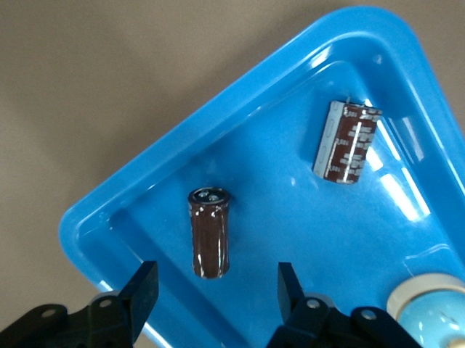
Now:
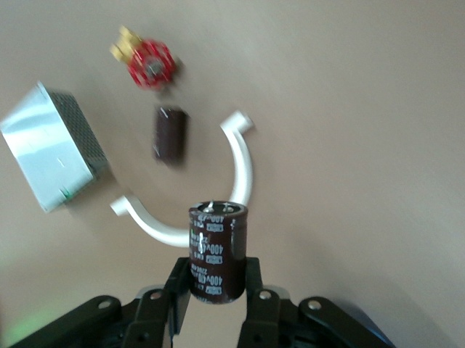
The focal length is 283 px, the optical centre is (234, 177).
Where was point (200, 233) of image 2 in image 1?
moved
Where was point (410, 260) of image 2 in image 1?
out of view
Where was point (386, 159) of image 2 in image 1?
out of view
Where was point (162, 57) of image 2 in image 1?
out of view
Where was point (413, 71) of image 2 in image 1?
out of view
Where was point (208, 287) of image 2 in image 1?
moved
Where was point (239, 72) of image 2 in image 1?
out of view
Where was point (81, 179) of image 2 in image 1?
out of view
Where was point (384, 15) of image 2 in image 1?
out of view
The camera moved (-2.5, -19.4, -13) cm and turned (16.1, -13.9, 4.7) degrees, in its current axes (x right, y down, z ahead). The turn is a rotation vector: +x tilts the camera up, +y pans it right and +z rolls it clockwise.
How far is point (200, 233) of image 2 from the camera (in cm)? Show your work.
Same point in image 1: it moved, so can't triangulate
Estimated depth ≈ 13.9 cm
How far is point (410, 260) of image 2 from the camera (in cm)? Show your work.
Same point in image 1: out of view, so can't triangulate
Estimated depth ≈ 27.3 cm
